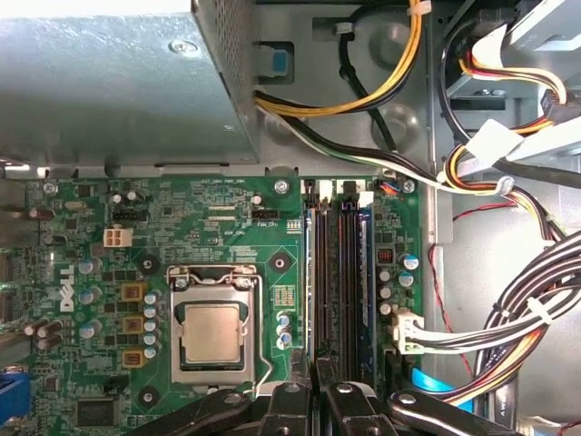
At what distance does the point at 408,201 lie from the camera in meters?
0.207

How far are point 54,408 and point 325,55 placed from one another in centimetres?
25.9

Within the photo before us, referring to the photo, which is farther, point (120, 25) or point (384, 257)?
point (384, 257)

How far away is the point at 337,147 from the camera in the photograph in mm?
201

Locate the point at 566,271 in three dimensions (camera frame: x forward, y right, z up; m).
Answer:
(0.147, 0.115, -0.020)

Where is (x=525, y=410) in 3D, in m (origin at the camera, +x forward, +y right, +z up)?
(0.225, 0.149, -0.119)

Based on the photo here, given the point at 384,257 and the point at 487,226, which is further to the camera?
the point at 487,226

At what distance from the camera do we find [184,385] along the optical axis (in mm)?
202

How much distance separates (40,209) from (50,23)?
166 mm

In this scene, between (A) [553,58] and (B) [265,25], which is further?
(B) [265,25]

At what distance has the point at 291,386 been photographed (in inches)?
4.19

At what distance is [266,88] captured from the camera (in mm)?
218

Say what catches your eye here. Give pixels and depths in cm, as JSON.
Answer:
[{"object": "green motherboard", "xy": [101, 263], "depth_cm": 20.4}]

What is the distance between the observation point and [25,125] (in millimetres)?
134

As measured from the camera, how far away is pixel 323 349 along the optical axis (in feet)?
0.646

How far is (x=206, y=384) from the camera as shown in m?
0.199

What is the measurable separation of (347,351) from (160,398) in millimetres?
109

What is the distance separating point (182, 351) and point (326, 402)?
0.397ft
